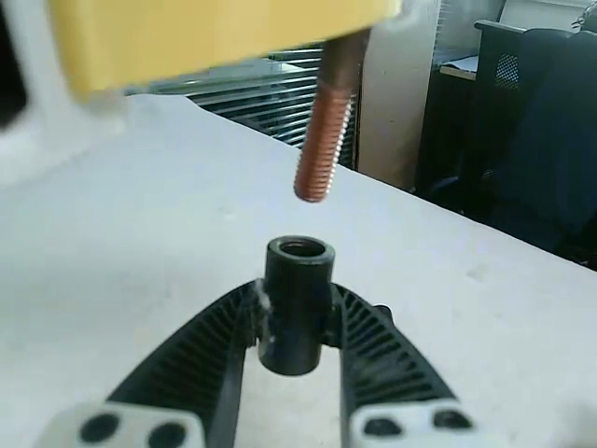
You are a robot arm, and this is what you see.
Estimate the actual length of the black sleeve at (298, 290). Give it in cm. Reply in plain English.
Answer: It's about 4.3 cm long.
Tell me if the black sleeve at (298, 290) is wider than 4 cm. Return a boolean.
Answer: false
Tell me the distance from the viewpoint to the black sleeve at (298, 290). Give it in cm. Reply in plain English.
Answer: 12.1 cm from the camera.
